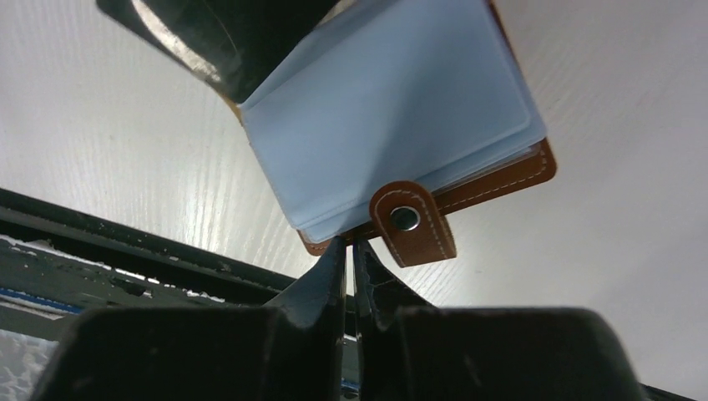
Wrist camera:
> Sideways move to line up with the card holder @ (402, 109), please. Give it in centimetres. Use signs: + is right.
1.8
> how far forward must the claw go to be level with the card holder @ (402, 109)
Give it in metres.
0.015
